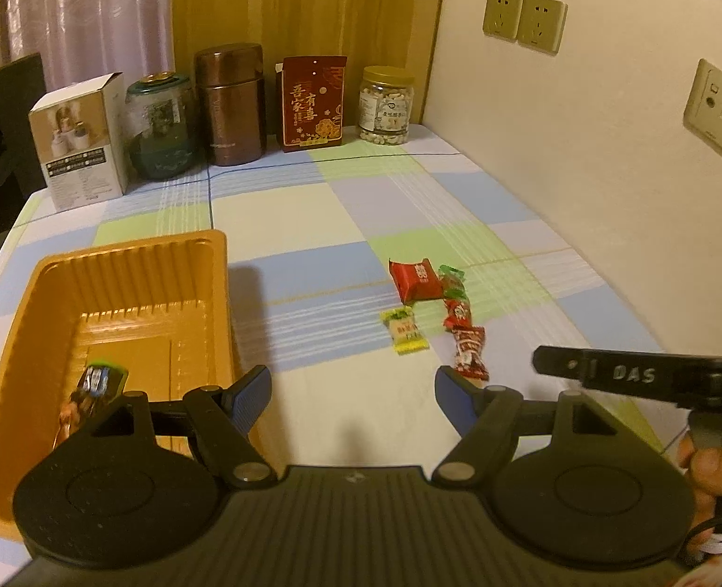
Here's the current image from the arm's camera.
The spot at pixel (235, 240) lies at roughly 38.7 centimeters from the camera.
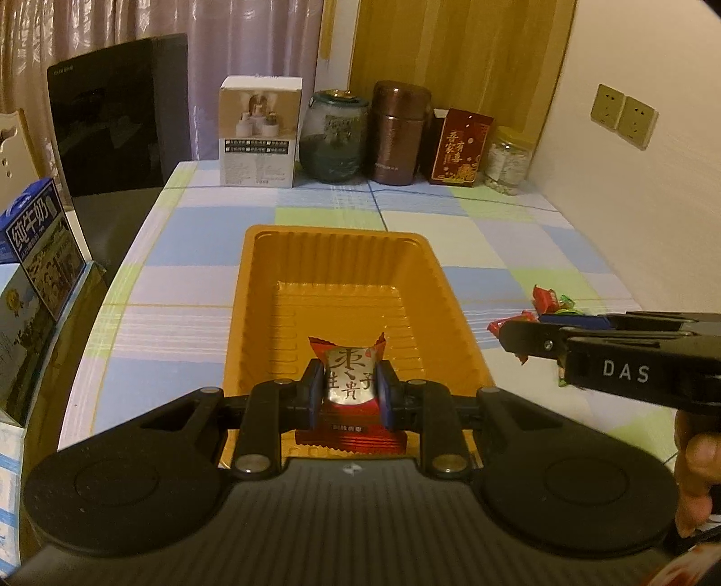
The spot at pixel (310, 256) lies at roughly 38.5 centimeters from the camera.
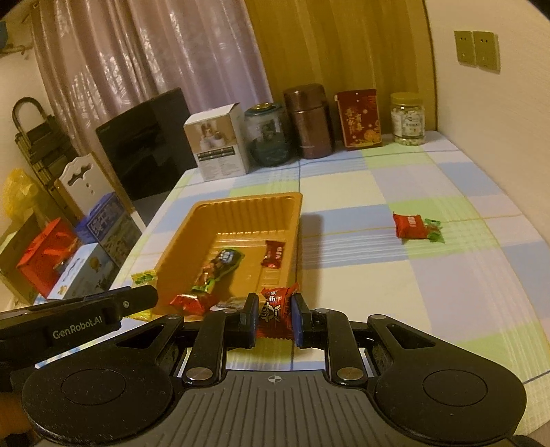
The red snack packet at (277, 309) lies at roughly 13.2 centimeters from the camera.
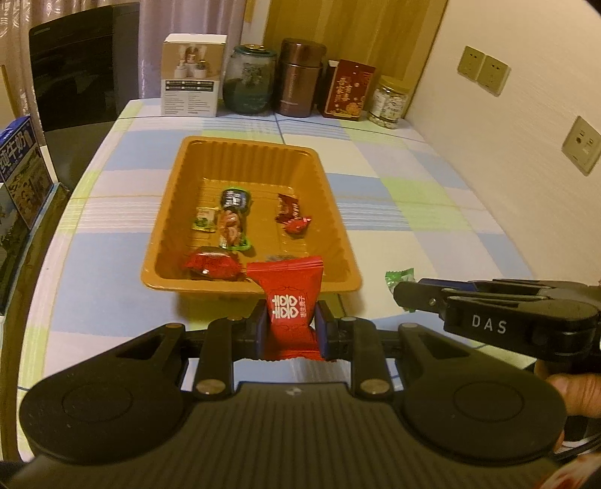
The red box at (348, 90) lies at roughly 64.1 centimeters from the camera.
